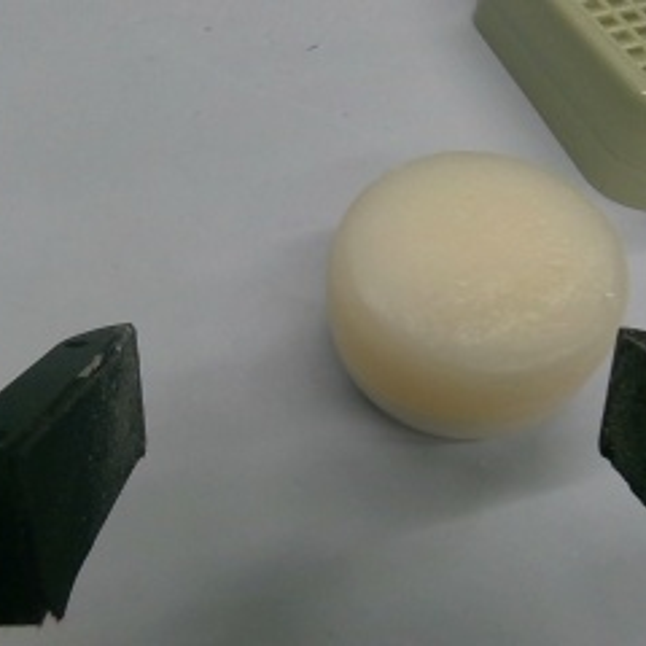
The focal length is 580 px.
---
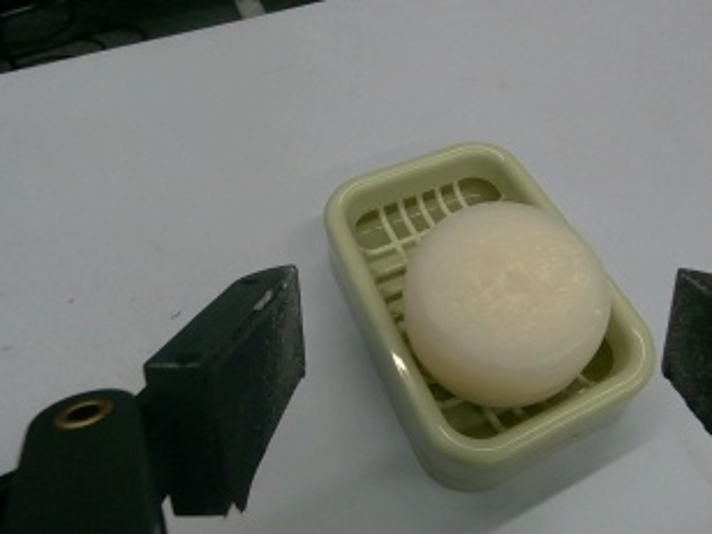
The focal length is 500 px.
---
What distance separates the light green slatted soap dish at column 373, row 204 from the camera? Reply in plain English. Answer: About 20.4 centimeters from the camera.
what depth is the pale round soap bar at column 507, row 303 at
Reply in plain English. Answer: Somewhere near 15.0 centimeters.
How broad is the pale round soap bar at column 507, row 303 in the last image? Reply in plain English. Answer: Roughly 6.4 centimeters.
